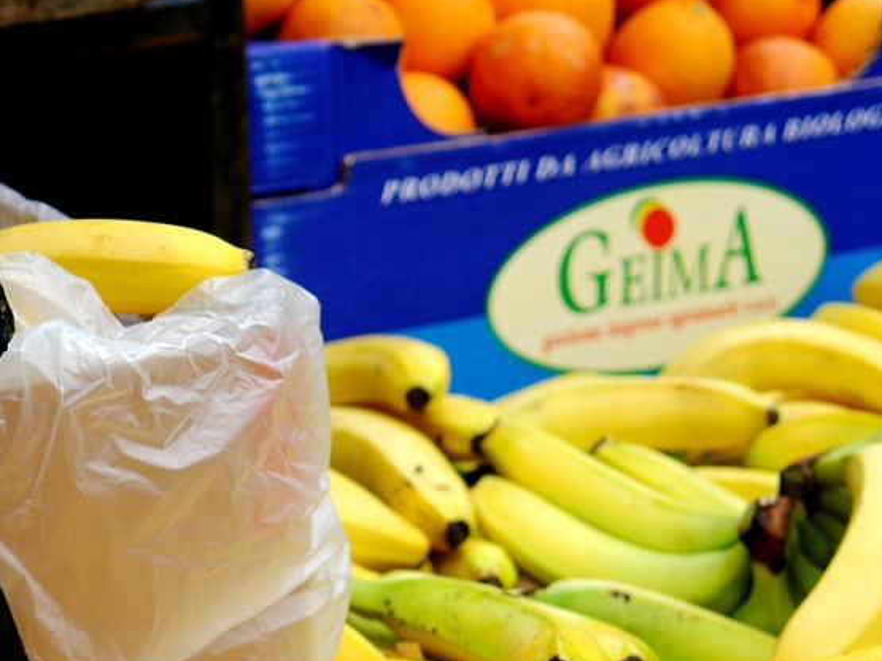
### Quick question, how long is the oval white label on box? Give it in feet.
0.7 feet.

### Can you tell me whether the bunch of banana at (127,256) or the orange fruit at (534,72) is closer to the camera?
The bunch of banana.

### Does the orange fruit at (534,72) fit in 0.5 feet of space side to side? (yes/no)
Yes.

